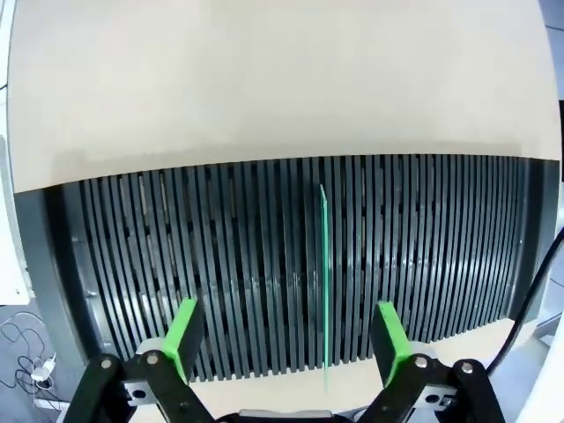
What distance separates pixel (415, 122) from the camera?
Approximately 9.6 in.

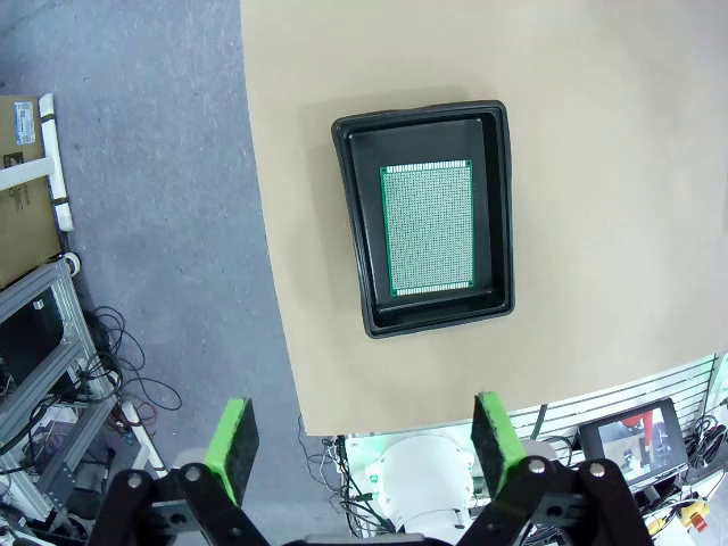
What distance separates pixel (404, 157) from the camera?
Approximately 13.0 in.

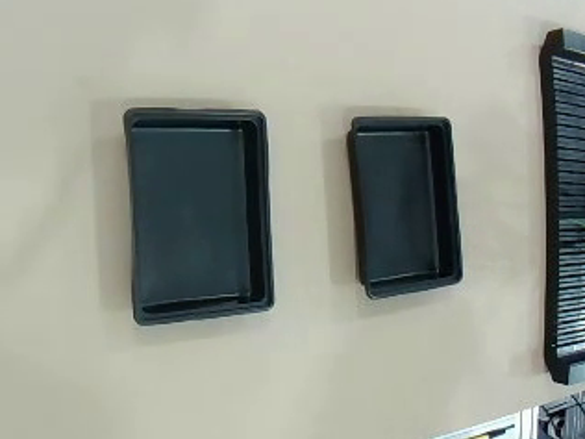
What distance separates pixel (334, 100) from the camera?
Approximately 27.7 in.

